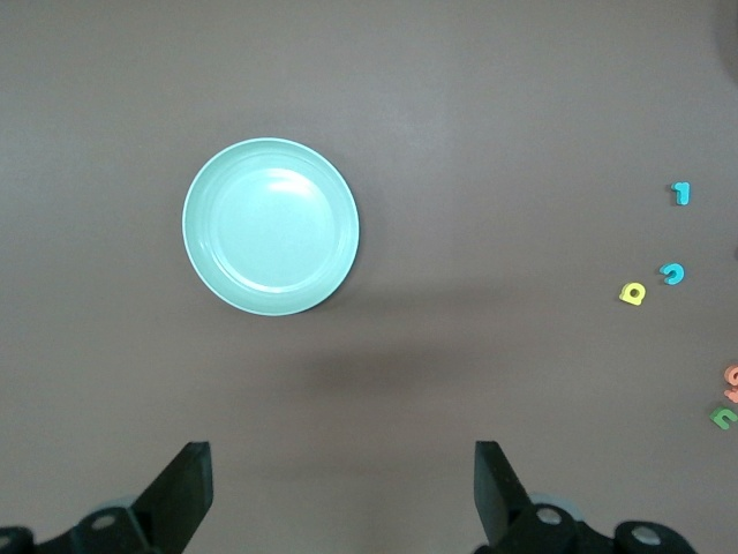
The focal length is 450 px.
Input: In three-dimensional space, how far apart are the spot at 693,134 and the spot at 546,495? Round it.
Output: 0.47 m
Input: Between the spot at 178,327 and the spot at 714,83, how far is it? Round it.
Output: 0.68 m
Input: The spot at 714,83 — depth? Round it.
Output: 0.49 m
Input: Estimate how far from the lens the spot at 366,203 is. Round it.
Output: 0.52 m
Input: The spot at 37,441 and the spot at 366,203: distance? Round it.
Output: 0.52 m
